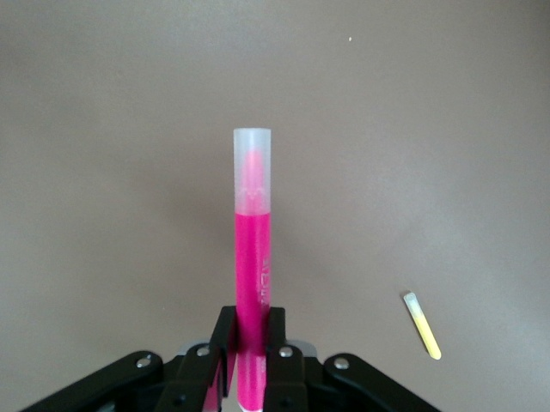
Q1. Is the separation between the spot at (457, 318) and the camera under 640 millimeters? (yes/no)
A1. Yes.

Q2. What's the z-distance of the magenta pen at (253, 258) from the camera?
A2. About 144 millimeters.

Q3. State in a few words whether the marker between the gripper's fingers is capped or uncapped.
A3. capped

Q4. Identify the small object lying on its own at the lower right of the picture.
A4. It is a yellow marker or highlighter with a pale, translucent cap.

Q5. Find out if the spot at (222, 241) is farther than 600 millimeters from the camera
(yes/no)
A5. No.

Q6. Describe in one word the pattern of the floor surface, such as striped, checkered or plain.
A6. plain

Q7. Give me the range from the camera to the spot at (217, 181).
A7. Estimated at 345 millimeters.

